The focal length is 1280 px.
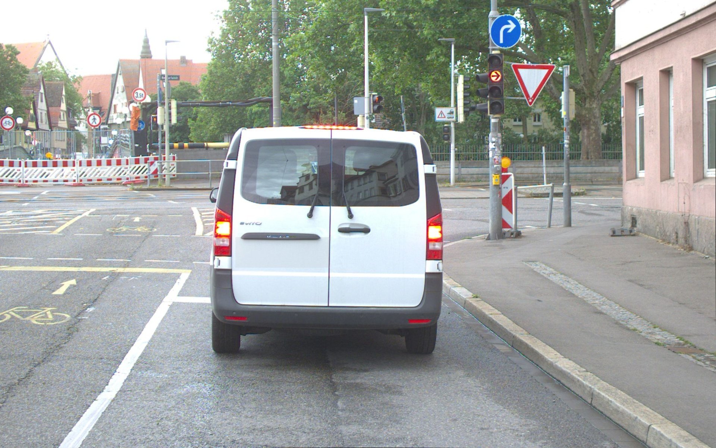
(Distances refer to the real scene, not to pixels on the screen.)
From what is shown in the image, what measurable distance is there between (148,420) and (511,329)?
465cm

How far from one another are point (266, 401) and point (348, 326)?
117cm

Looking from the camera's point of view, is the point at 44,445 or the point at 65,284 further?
the point at 65,284

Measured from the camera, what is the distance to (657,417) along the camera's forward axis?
7.73 metres

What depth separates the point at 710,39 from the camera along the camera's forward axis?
18.9 m

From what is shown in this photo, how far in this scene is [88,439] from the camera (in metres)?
7.43

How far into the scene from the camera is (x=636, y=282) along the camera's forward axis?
53.6 feet

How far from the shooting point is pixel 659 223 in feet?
73.6

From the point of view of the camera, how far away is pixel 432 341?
10234mm

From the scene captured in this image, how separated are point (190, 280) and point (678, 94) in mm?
9514

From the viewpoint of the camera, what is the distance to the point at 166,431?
7.67m

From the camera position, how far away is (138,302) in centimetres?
1421

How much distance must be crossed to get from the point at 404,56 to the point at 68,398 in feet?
136

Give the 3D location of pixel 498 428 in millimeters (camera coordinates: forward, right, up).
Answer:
(7987, 891, -1294)

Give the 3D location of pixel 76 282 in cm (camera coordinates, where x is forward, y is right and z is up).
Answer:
(1607, -352, -78)

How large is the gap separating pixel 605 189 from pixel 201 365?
3153 cm

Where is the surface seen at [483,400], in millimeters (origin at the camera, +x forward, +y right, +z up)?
(8932, 892, -1255)

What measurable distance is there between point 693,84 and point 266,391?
502 inches

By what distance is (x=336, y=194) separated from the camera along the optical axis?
963 centimetres

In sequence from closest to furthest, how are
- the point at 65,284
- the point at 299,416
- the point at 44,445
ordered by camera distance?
the point at 44,445, the point at 299,416, the point at 65,284

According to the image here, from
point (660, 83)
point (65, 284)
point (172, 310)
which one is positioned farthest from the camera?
point (660, 83)

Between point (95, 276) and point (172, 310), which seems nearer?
point (172, 310)

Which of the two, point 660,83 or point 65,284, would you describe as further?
point 660,83
